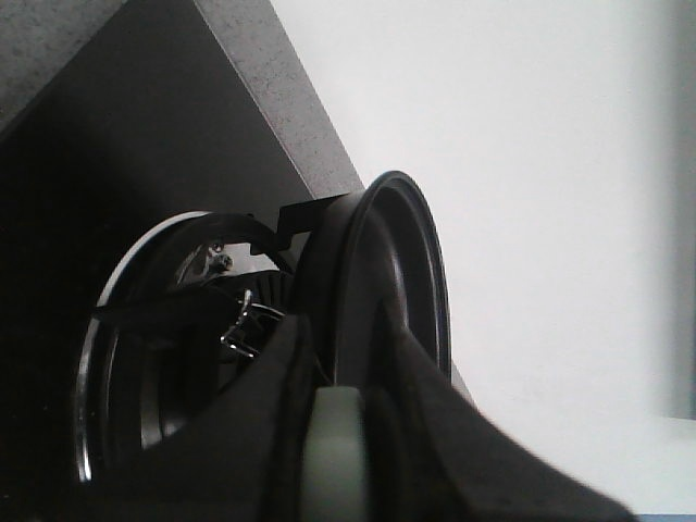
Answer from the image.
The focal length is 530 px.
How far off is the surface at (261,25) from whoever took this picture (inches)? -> Approximately 14.8 in.
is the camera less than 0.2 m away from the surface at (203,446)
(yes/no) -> Yes.
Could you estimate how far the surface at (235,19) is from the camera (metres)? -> Approximately 0.346 m.
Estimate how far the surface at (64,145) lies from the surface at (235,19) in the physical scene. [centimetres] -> Approximately 18.0 cm.
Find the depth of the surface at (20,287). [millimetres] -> Approximately 178 mm.
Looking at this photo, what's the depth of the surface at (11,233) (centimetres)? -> Approximately 17.8 cm.
